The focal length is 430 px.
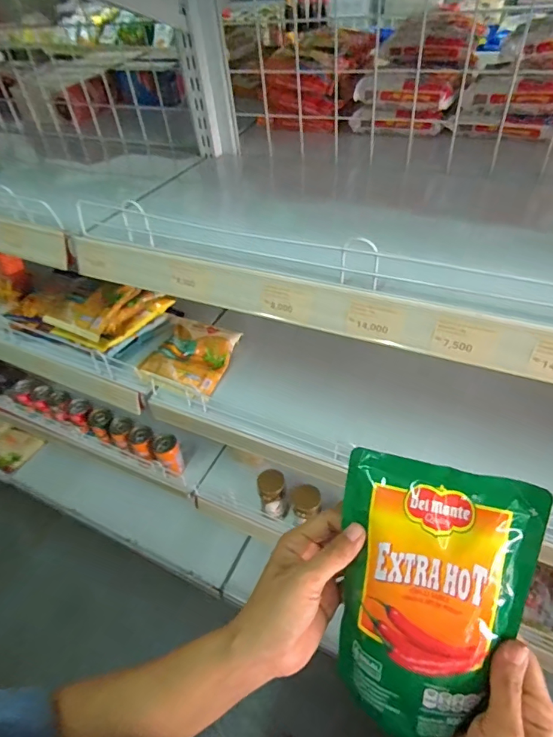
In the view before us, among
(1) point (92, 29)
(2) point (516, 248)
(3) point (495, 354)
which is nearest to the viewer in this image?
(3) point (495, 354)

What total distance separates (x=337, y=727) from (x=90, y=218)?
4.597ft

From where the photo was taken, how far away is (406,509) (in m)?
0.31

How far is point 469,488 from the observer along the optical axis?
0.30 meters

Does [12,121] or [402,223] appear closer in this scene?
[402,223]

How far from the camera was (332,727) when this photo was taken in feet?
3.91

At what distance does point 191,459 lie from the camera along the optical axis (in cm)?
100.8

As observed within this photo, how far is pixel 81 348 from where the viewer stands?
751 mm

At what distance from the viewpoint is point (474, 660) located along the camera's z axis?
0.972 ft

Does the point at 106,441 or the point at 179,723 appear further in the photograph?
the point at 106,441

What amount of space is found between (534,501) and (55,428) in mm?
1072

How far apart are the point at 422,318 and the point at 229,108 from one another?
19.55 inches

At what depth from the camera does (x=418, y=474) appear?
1.028ft

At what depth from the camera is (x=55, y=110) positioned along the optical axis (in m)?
0.85

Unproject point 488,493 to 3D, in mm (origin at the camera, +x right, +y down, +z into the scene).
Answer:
(147, 86, 299)

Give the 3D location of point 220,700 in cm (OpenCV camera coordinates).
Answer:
(-4.1, 24.2, 31.4)

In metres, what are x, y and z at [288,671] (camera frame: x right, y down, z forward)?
(0.009, 0.224, 0.319)

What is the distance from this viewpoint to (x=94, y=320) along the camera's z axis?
70.5 cm

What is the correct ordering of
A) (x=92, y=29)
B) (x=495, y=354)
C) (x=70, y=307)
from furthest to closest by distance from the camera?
(x=92, y=29)
(x=70, y=307)
(x=495, y=354)

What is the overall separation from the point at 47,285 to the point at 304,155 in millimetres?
620

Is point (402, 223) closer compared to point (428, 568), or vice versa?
point (428, 568)

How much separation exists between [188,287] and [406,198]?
0.42m

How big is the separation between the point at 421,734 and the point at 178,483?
2.431 feet
